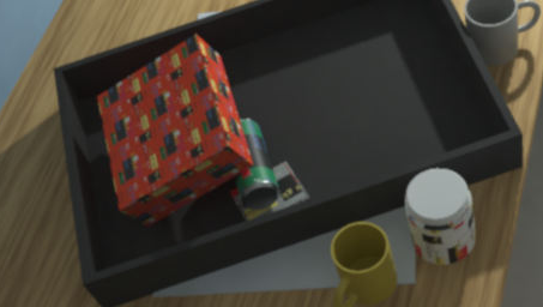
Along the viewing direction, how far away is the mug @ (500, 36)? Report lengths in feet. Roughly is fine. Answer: The mug @ (500, 36) has a depth from the camera of 4 feet.
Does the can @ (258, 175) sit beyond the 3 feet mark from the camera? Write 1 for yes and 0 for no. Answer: 1
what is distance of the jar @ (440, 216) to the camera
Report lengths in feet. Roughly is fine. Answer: The distance from the camera to the jar @ (440, 216) is 4 feet.
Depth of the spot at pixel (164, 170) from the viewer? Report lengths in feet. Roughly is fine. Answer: By my estimate, the spot at pixel (164, 170) is 4 feet from the camera.
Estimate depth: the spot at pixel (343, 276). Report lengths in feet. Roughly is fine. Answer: The camera sees the spot at pixel (343, 276) at a depth of 4 feet.
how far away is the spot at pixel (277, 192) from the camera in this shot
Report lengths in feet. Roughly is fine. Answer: From the lens, the spot at pixel (277, 192) is about 4 feet away.
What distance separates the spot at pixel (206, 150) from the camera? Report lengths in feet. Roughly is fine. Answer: The spot at pixel (206, 150) has a depth from the camera of 4 feet.
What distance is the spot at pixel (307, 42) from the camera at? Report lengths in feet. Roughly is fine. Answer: The distance between the camera and the spot at pixel (307, 42) comes out to 5 feet.
